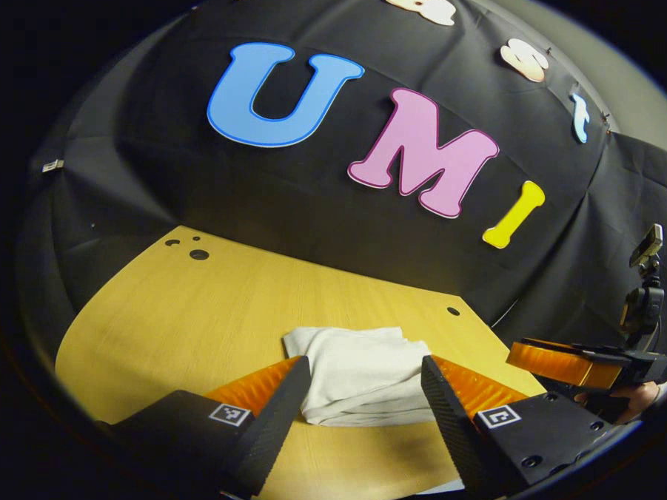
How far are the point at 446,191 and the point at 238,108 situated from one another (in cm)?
56.9

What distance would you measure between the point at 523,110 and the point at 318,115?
1.912 feet

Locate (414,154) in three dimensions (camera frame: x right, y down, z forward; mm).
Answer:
(187, -262, 501)

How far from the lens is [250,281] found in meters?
0.55

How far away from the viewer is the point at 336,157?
51.0 centimetres

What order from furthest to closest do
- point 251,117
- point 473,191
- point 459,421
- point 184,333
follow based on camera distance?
point 473,191 > point 251,117 > point 184,333 > point 459,421

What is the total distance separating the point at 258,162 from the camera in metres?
0.51

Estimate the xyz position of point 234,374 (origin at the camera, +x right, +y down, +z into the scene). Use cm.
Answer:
(-15.9, 21.1, 29.2)

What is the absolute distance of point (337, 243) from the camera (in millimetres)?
668

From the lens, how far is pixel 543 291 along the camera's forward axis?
673 millimetres

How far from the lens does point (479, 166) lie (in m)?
0.51

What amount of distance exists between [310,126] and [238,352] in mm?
519

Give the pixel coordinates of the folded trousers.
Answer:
(357, 375)

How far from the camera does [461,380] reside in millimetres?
91

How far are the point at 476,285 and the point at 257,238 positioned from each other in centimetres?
79.9

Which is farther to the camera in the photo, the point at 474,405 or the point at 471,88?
the point at 471,88

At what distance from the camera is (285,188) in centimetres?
55.7

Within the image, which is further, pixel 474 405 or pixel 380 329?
pixel 380 329
